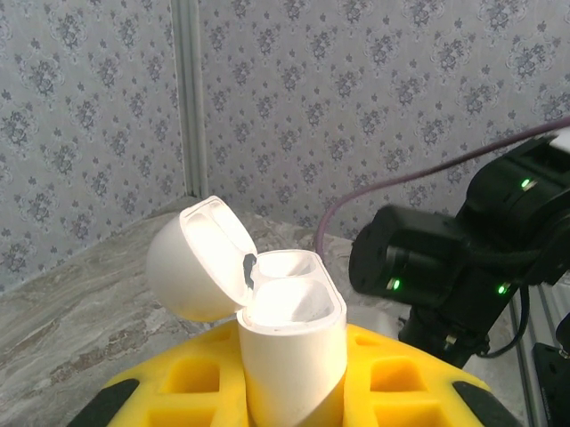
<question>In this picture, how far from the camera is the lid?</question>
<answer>62 mm.</answer>
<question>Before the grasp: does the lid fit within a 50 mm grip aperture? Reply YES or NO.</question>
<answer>YES.</answer>
